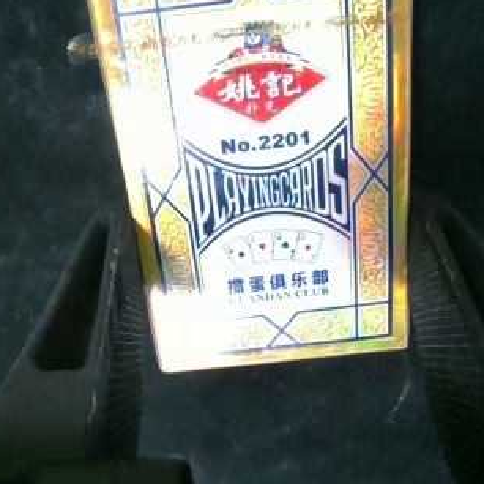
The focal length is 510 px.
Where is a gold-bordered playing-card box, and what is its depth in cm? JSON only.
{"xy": [253, 35], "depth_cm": 9.7}
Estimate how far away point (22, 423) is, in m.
0.07
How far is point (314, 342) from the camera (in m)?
0.12
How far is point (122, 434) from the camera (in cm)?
8.7
